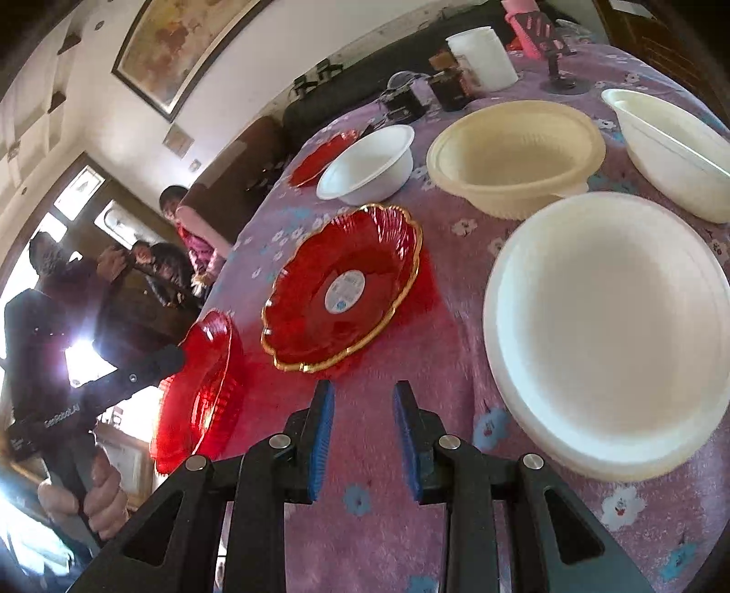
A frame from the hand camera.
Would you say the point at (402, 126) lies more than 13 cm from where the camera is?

Yes

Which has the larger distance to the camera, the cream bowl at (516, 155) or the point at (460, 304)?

The cream bowl at (516, 155)

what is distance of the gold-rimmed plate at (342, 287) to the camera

25.6 cm

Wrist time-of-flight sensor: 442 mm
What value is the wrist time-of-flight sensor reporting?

It reports 442 mm.

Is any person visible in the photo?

Yes, there are people in the background on the left.

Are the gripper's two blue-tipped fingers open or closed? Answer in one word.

Open

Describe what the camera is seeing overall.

A two-jawed gripper is held over a table covered with a purple floral cloth, where several red, white and cream dishes are spread out. Other items stand at the far end of the table, and people can be seen in the room to the left. A framed picture hangs on the pale wall behind.

